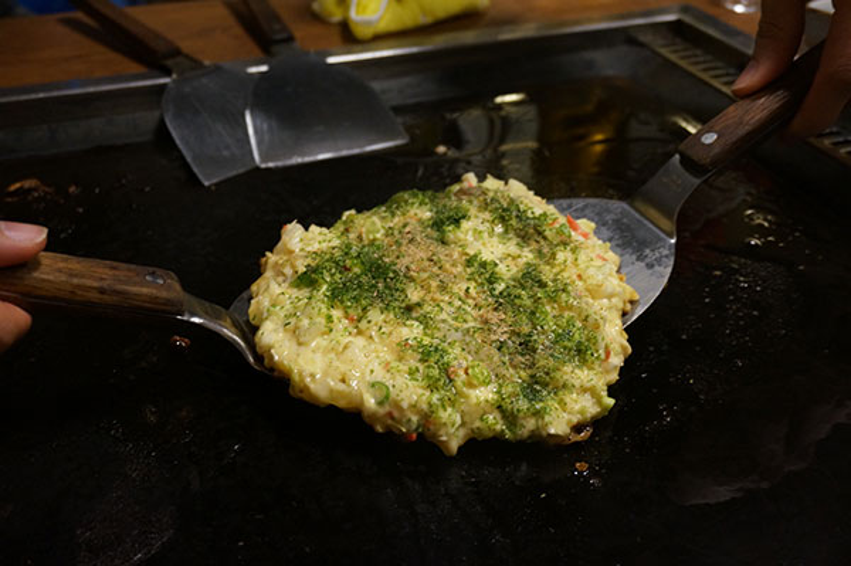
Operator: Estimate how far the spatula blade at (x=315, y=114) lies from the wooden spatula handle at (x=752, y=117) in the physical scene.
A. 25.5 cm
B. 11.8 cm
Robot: A. 25.5 cm
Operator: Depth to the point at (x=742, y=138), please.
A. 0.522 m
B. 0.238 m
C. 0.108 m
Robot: A. 0.522 m
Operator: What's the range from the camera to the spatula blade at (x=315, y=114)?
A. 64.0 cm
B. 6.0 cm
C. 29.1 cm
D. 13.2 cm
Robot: A. 64.0 cm
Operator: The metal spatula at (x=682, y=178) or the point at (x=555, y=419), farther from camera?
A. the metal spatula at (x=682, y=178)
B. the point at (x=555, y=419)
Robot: A. the metal spatula at (x=682, y=178)
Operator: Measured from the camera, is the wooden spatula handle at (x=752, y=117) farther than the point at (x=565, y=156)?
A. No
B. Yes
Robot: A. No
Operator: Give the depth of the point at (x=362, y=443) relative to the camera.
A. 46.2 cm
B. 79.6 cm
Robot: A. 46.2 cm
